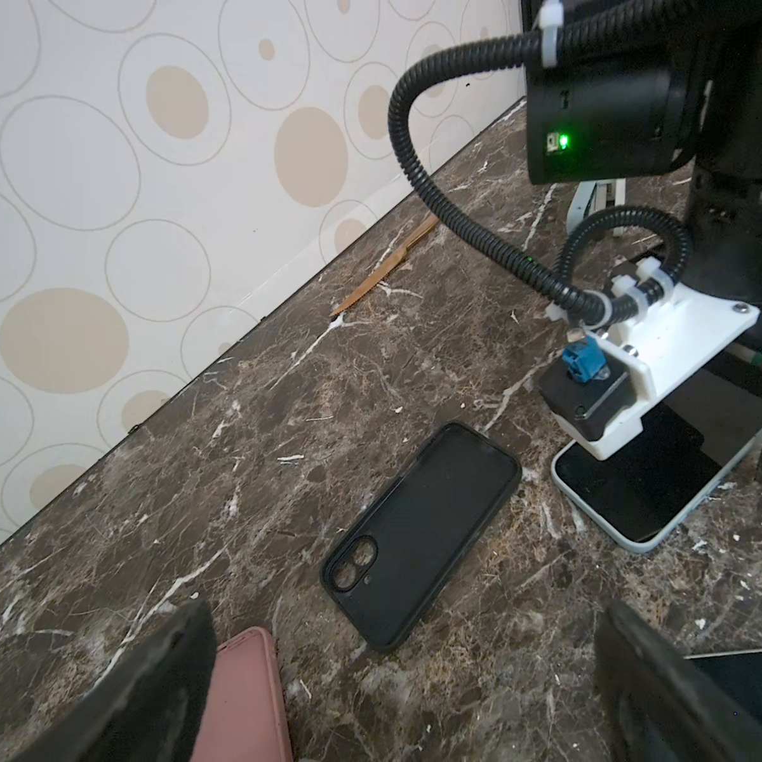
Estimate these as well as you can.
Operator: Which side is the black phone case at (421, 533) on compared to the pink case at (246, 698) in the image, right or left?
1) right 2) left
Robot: 1) right
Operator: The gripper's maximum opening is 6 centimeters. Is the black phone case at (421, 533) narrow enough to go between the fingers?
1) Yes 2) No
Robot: 2) No
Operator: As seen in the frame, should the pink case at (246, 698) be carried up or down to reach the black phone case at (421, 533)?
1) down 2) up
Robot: 2) up
